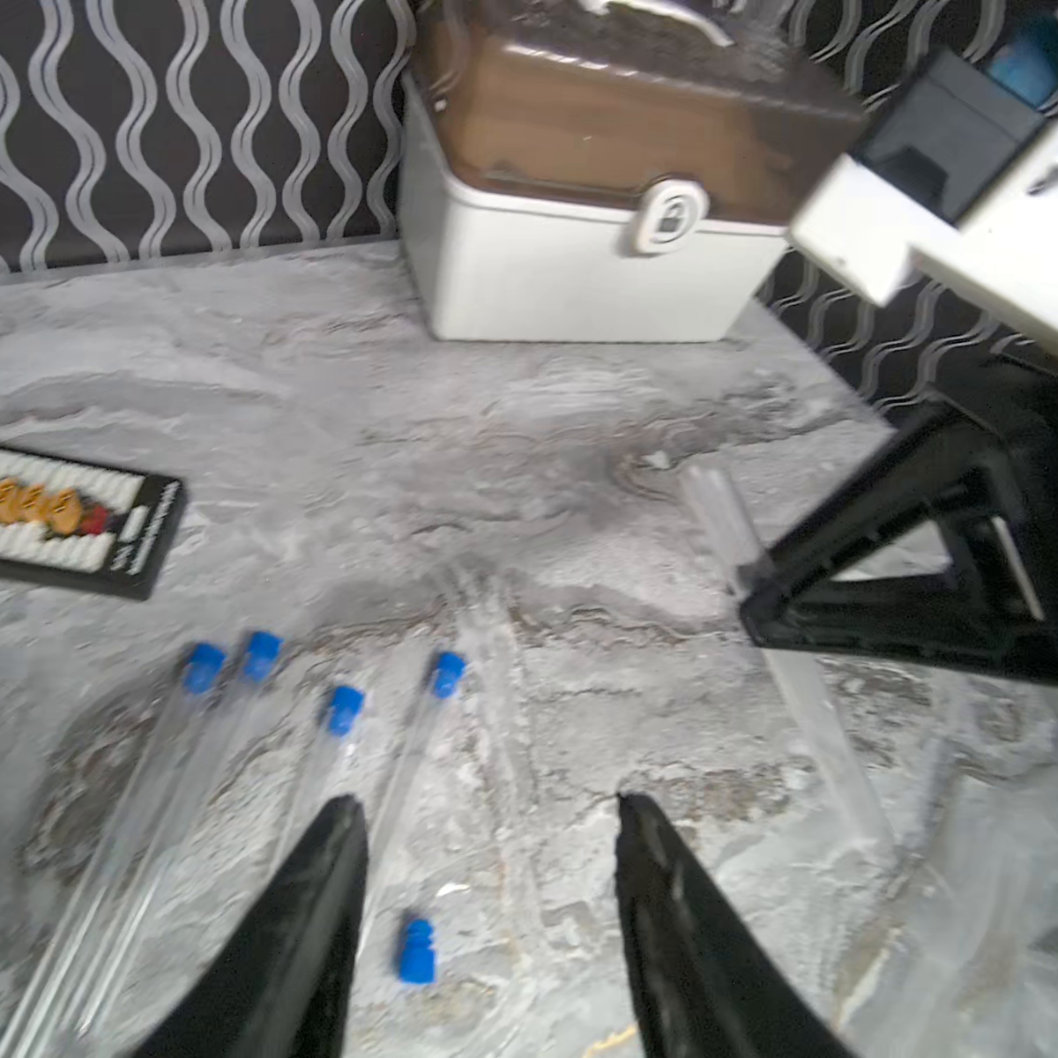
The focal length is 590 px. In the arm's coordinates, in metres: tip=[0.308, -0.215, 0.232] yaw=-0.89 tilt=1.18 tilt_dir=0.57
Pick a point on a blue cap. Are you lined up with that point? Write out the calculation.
Blue cap: pixel (415, 942)
Where the gripper would land, going straight down: (366, 958)
Offset right in the image ≈ 0.020 m
Offset up in the image ≈ 0.006 m
Image right, in the arm's axes = (cos(yaw), sin(yaw)) = (cos(-0.89), sin(-0.89)) = (0.629, -0.777)
Image up, in the arm's axes = (-sin(yaw), cos(yaw)) = (0.777, 0.629)
Move = offset right × image right + offset up × image up = 0.020 × (0.629, -0.777) + 0.006 × (0.777, 0.629) = (0.017, -0.012) m
Target = tip + move = (0.308, -0.215) + (0.017, -0.012) = (0.325, -0.227) m
Distance to move = √(0.017² + (-0.012)²) = 0.021 m
Lined up (within 0.02 m)? 0.021 ≥ 0.02, so no
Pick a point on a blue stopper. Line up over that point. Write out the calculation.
Blue stopper: pixel (450, 666)
Where the gripper would land, going straight down: (366, 958)
Offset right in the image ≈ 0.028 m
Offset up in the image ≈ 0.122 m
Image right, in the arm's axes = (cos(yaw), sin(yaw)) = (cos(-0.89), sin(-0.89)) = (0.629, -0.777)
Image up, in the arm's axes = (-sin(yaw), cos(yaw)) = (0.777, 0.629)
Move = offset right × image right + offset up × image up = 0.028 × (0.629, -0.777) + 0.122 × (0.777, 0.629) = (0.112, 0.055) m
Target = tip + move = (0.308, -0.215) + (0.112, 0.055) = (0.420, -0.160) m
Distance to move = √(0.112² + 0.055²) = 0.125 m
Already lined up (within 0.02 m)? 0.125 ≥ 0.02, so no
